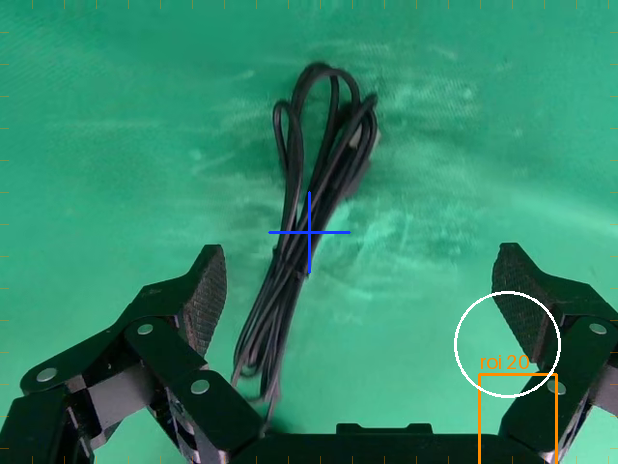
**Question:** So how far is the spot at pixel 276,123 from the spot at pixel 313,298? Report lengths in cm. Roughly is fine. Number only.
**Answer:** 9

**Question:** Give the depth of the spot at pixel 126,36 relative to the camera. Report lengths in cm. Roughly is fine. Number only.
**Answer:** 16

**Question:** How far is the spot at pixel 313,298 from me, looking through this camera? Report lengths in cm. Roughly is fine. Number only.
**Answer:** 21

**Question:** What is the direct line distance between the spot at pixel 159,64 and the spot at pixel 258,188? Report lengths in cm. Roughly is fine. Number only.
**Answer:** 6

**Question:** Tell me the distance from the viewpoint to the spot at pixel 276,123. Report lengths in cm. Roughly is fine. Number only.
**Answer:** 18

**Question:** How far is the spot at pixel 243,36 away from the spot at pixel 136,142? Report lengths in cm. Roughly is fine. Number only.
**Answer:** 6

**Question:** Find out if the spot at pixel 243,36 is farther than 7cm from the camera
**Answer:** Yes.

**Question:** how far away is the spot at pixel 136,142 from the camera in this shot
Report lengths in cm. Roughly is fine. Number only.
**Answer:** 18

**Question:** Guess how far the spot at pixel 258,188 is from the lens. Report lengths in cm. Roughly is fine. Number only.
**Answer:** 19

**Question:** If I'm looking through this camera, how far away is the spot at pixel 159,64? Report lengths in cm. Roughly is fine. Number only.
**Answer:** 17

